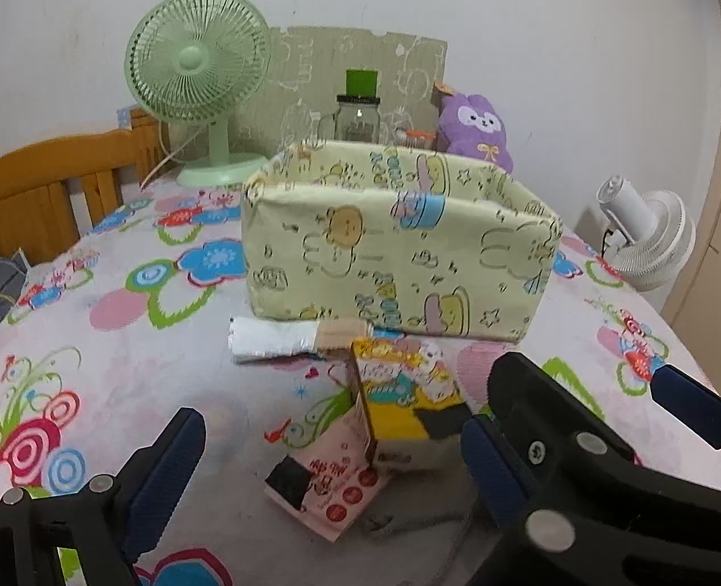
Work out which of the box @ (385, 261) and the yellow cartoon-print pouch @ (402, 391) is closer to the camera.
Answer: yellow cartoon-print pouch
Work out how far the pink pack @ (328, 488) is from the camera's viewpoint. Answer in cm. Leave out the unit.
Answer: 13.3
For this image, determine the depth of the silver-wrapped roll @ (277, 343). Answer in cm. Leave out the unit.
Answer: 20.0
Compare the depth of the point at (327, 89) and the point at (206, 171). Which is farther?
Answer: point at (327, 89)
